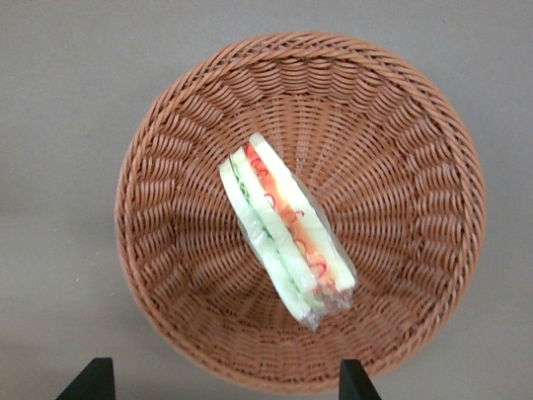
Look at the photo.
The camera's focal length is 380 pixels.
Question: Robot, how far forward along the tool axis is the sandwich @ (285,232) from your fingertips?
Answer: Approximately 10.2 cm.

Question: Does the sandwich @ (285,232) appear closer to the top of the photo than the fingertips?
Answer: Yes.

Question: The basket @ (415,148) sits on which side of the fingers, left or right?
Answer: Right, that's it.

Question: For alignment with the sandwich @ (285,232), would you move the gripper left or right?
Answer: Should be right.

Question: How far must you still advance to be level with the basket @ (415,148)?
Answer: About 16.8 cm, forward only.

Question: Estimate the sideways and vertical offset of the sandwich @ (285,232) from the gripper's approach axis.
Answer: Go 3.1 cm to the right and 4.2 cm up.

